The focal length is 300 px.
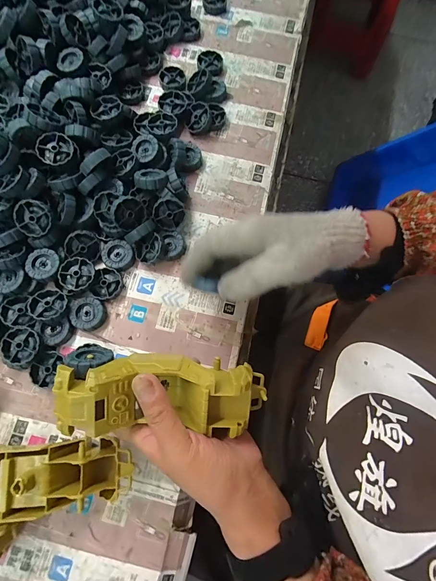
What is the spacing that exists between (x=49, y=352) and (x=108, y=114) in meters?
0.299

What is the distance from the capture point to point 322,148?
1.325m

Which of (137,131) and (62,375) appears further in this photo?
(137,131)

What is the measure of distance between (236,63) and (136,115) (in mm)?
191

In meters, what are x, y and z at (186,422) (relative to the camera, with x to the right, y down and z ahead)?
(-0.028, 0.117, 0.269)

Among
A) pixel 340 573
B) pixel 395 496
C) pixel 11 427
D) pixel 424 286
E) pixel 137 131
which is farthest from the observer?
pixel 137 131

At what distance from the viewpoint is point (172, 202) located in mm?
367

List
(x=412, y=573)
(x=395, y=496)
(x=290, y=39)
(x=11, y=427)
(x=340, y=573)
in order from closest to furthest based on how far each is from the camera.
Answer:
(x=412, y=573)
(x=395, y=496)
(x=340, y=573)
(x=11, y=427)
(x=290, y=39)

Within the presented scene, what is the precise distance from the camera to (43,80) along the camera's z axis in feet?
1.243

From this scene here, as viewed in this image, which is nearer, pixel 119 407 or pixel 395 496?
pixel 395 496

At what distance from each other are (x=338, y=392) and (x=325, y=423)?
0.100ft

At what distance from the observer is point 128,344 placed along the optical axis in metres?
0.354

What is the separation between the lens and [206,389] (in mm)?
239

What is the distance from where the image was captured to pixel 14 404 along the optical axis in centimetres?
33.3

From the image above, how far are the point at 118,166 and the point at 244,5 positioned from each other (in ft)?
1.224

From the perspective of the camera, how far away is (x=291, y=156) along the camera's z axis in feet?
4.318

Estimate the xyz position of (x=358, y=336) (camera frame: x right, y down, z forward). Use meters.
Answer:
(0.124, 0.040, 0.268)

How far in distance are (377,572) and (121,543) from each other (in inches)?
9.37

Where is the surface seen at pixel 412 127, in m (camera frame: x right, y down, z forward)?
(0.847, -0.711, 1.325)

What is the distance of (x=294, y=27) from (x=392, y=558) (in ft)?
2.163

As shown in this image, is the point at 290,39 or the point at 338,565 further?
the point at 290,39

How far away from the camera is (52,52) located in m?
0.393

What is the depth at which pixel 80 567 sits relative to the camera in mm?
299
